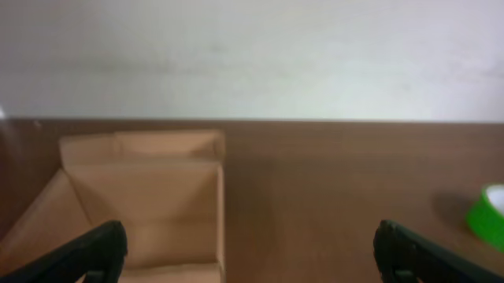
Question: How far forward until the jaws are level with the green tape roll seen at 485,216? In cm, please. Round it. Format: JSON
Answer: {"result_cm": 21}

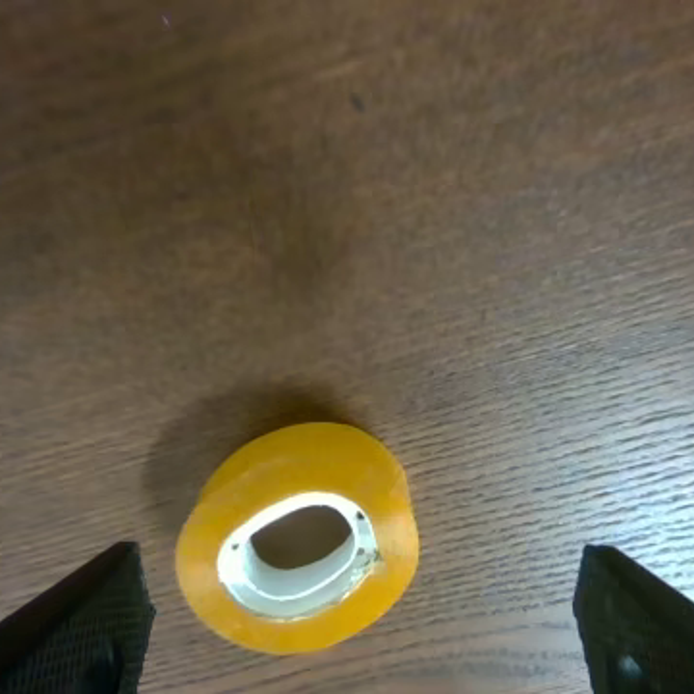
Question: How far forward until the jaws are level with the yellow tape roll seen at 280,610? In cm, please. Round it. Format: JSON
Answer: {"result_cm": 4}

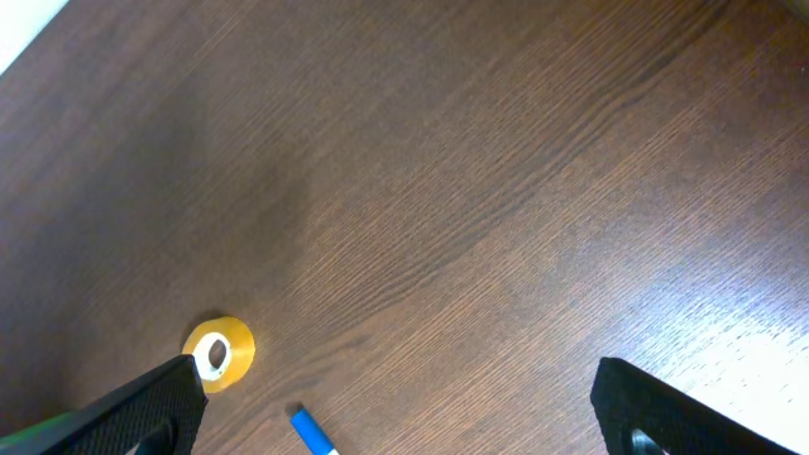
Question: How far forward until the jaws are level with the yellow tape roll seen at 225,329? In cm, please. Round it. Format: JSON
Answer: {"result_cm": 19}

